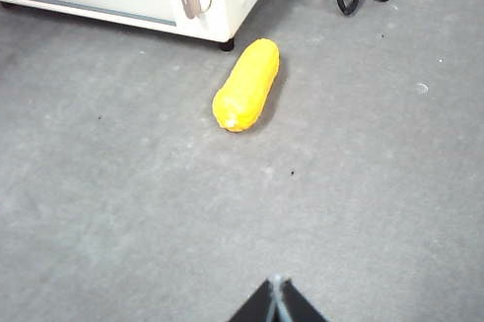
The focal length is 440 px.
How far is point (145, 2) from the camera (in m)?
0.484
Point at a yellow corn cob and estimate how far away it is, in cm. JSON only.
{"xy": [240, 99], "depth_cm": 42.1}
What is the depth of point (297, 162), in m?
0.421
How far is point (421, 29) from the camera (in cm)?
53.6
